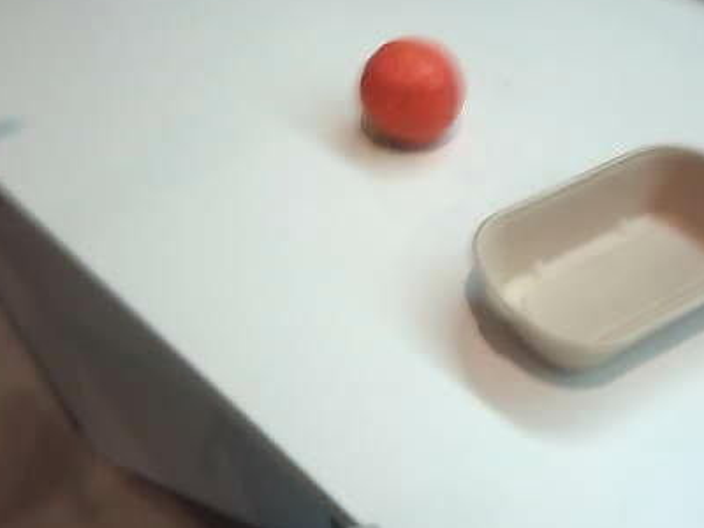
- Can you see whether the spot at pixel (629, 463) or the tray at (634, 252) is farther from the camera?
- The tray at (634, 252)
- What is the true 3D distance from the tray at (634, 252) to the spot at pixel (250, 139)?
- Around 0.287 m
- What is the depth value of the fruit at (412, 90)?
- Around 0.537 m
- I'd like to know the distance between the fruit at (412, 90) and the spot at pixel (669, 88).
- Around 0.226 m
